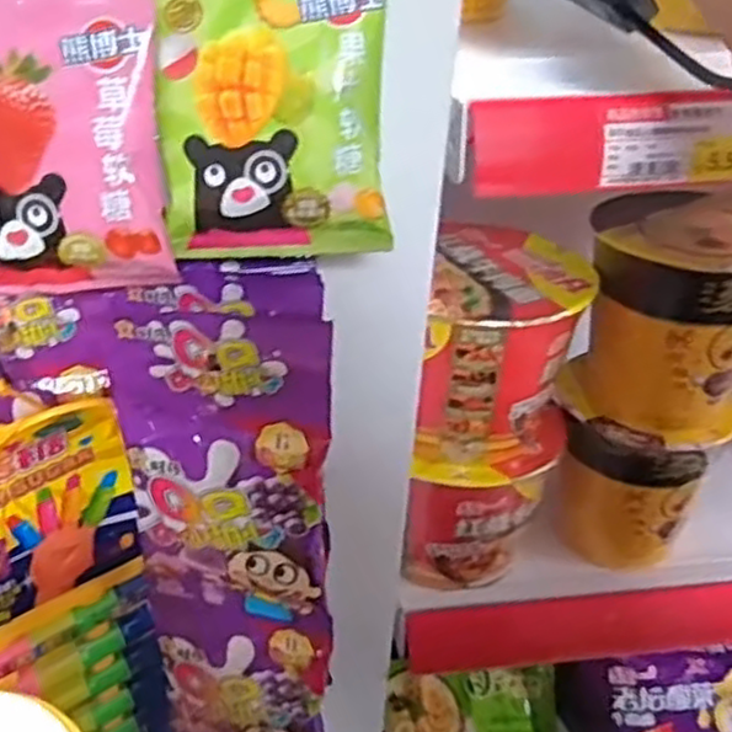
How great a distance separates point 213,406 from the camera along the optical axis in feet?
1.06

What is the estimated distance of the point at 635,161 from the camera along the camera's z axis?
38.9cm

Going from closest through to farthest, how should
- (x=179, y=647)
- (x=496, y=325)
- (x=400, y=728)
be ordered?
(x=179, y=647), (x=496, y=325), (x=400, y=728)

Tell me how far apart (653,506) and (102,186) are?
40.2cm

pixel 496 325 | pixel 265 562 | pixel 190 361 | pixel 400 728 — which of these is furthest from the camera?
pixel 400 728

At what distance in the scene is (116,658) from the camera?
1.327 feet

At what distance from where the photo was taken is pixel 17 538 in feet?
1.11

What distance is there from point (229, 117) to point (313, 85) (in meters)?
0.03

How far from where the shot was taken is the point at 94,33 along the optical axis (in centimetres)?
28.4

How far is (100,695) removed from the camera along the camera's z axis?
401 millimetres

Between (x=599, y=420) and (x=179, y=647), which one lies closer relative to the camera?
(x=179, y=647)

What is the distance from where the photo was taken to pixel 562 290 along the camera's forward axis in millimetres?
473

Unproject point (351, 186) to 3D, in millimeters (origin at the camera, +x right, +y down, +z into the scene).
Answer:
(-7, -71, 323)

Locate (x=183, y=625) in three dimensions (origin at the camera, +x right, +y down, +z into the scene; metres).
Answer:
(-0.089, 0.124, 0.392)

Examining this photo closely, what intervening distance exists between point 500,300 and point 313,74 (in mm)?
194

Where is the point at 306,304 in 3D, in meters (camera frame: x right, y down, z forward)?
(-0.026, -0.026, 0.343)

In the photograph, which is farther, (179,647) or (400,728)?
(400,728)

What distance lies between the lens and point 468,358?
0.46 meters

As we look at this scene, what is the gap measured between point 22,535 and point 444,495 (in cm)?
25.8

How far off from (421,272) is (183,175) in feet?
0.44

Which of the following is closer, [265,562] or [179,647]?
[265,562]

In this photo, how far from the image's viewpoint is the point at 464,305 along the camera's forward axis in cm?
45.4

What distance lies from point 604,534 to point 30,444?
0.40 metres
